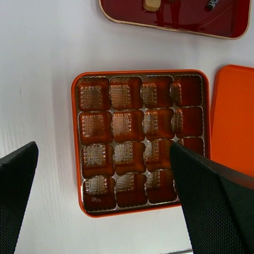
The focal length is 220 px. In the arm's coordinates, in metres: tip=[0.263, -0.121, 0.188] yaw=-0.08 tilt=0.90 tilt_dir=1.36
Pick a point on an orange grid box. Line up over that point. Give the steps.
Orange grid box: pixel (76, 144)
Going straight down, the gripper lands at: (86, 137)
Offset right in the image ≈ -0.016 m
Offset up in the image ≈ -0.006 m
Image right, in the arm's axes = (cos(yaw), sin(yaw)) = (cos(-0.08), sin(-0.08)) = (0.997, -0.080)
Image up, in the arm's axes = (-sin(yaw), cos(yaw)) = (0.080, 0.997)
Move = offset right · image right + offset up · image up = -0.016 · (0.997, -0.080) + (-0.006) · (0.080, 0.997) = (-0.016, -0.005) m
New position = tip + move = (0.263, -0.121) + (-0.016, -0.005) = (0.247, -0.126) m
Distance to move = √((-0.016)² + (-0.005)²) = 0.017 m
Lined up before the move (within 0.02 m)? 0.017 < 0.02, so yes
